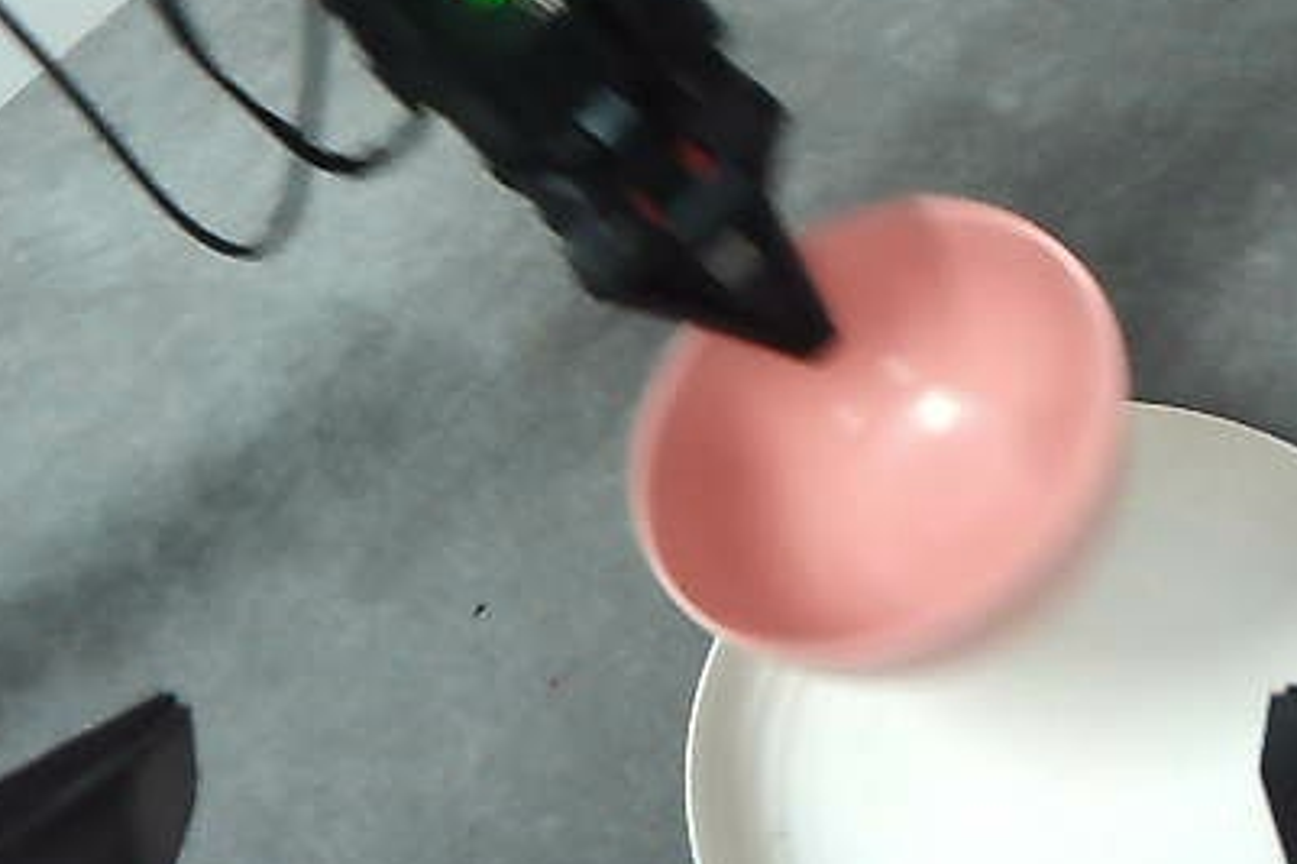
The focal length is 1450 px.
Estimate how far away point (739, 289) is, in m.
0.349
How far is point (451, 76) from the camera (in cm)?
31.7
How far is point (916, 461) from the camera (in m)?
0.378
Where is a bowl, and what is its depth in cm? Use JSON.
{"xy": [881, 441], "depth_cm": 38.3}
